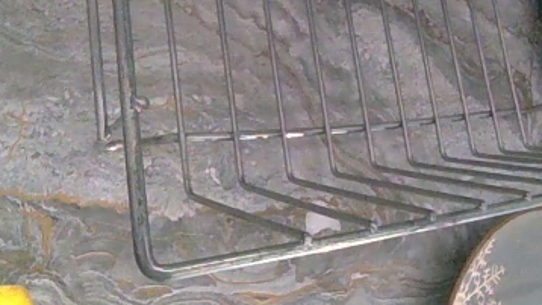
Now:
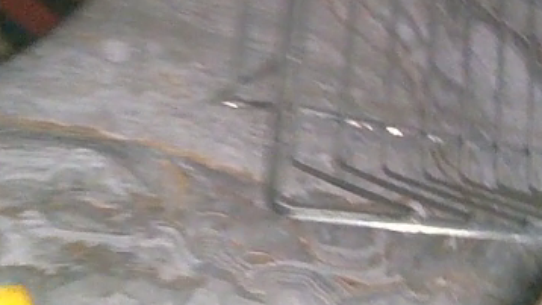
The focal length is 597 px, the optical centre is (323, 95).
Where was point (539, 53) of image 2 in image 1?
[426, 26]
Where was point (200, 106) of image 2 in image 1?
[60, 142]
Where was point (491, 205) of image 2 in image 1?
[398, 188]
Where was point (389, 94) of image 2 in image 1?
[273, 94]
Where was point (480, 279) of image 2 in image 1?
[398, 265]
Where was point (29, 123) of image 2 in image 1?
out of view
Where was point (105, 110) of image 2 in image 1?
out of view
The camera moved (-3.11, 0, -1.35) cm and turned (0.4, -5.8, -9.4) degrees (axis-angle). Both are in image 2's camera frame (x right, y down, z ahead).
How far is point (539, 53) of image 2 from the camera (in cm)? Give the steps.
Match in image 1: (426, 26)
Lens distortion: small
With the camera's turn undone = (426, 26) rotated by (-0.4, 5.8, 9.4) degrees = (499, 52)
Disparity in x = 499 - 539 = -40 px
Pixels from centre = 499 - 323 = 176 px
Depth = (focal length × move right - pixels from centre × move ahead) / disparity = (597 × (-3.11) - 176 × (-1.35)) / (-40) = (-1856.67 - (-237.6)) / (-40) = -1619.07 / (-40) = 40.5 cm
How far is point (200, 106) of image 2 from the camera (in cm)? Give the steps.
Match in image 1: (60, 142)
Lens distortion: small
With the camera's turn undone = (60, 142) rotated by (-0.4, 5.8, 9.4) degrees = (125, 107)
Disparity in x = 125 - 200 = -75 px
Pixels from centre = 125 - 323 = -198 px
Depth = (focal length × move right - pixels from centre × move ahead) / disparity = (597 × (-3.11) - (-198) × (-1.35)) / (-75) = (-1856.67 - 267.3) / (-75) = -2123.97 / (-75) = 28.3 cm
